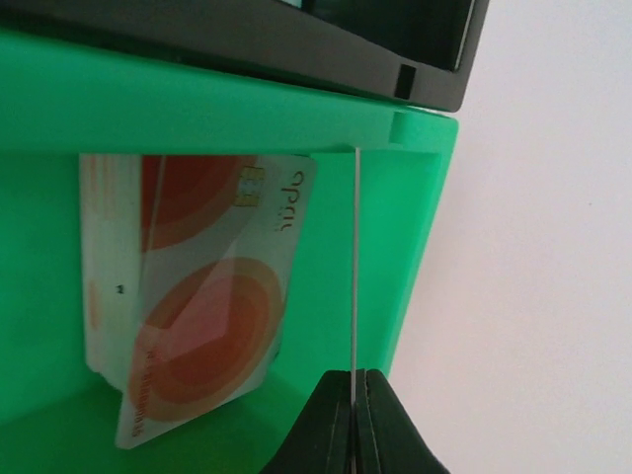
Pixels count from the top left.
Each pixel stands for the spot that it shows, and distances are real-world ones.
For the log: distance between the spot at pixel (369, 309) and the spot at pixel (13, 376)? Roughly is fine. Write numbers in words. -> eleven centimetres
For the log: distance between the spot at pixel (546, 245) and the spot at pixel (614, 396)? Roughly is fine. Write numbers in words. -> ten centimetres
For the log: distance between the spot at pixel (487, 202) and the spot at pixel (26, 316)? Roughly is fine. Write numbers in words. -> twenty-five centimetres
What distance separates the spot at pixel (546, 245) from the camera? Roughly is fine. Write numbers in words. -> twenty-five centimetres
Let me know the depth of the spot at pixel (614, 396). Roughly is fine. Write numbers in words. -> twenty-four centimetres
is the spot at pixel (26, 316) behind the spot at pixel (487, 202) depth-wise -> no
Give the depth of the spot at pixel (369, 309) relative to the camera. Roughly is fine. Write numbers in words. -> fourteen centimetres
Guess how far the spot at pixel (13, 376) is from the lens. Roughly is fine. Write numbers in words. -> thirteen centimetres
